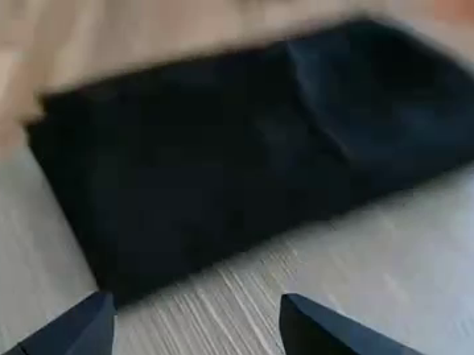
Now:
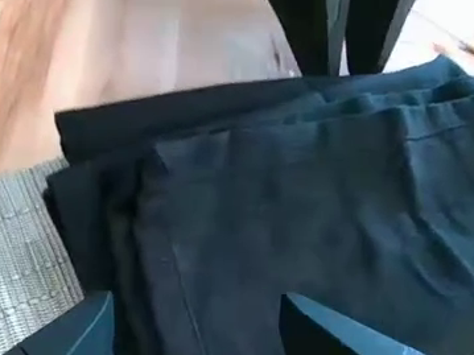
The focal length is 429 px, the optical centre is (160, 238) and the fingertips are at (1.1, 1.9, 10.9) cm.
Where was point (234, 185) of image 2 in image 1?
[154, 115]
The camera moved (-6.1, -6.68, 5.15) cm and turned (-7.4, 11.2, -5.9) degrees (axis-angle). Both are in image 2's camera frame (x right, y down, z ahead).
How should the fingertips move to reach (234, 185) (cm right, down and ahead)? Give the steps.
Same point in image 1: (154, 115)
Lens distortion: small
With the camera's turn undone = (154, 115) rotated by (7.4, -11.2, 5.9) degrees = (83, 45)
Parallax in x = 83 - 234 = -151 px
Pixels from centre = 83 - 160 = -77 px
Depth = (focal length · move right - pixels from centre · move ahead) / parallax = (429 · (-6.1) - (-77) · 5.15) / (-151) = (-2616.9 - (-396.55)) / (-151) = -2220.35 / (-151) = 14.7 cm
Right of the camera = (x - centre x) · depth / focal length = (234 - 160) · 14.7 / 429 = 2.5 cm
Down from the camera = (y - centre y) · depth / focal length = (185 - 238) · 14.7 / 429 = -1.8 cm
Offset = (right, down, depth) - fingertips = (2.5, -1.8, 14.7) - (1.1, 1.9, 10.9) = (1.4, -3.7, 3.8) cm
Between the fingers? no
